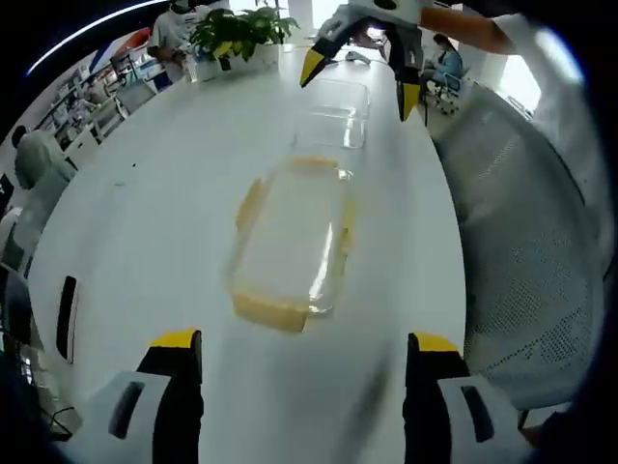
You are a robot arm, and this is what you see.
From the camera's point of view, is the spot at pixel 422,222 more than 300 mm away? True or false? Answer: False
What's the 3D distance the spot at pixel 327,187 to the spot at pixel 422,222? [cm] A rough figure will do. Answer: I get 12 cm.
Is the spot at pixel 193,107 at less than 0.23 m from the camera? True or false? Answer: False
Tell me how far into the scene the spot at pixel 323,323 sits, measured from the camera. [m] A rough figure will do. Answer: 0.16 m from the camera.
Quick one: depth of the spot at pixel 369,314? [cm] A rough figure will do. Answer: Estimated at 16 cm.
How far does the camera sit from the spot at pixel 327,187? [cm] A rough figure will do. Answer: The depth is 24 cm.
